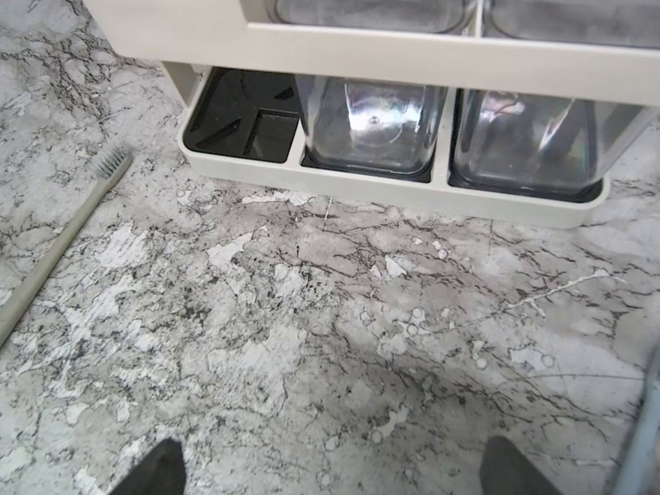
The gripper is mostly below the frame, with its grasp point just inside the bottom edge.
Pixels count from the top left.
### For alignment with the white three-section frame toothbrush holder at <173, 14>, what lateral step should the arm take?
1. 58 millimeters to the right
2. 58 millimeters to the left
2. 58 millimeters to the left

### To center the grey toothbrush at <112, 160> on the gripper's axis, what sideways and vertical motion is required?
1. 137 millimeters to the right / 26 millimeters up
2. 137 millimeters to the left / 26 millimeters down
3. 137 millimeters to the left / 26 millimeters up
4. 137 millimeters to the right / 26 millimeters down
3. 137 millimeters to the left / 26 millimeters up

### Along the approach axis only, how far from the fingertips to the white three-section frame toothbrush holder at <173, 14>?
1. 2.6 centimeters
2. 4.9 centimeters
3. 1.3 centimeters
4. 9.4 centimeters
4. 9.4 centimeters

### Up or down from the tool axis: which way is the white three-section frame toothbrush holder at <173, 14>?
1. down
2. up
2. up

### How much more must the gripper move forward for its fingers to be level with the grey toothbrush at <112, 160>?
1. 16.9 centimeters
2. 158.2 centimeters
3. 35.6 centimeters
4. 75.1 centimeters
1. 16.9 centimeters

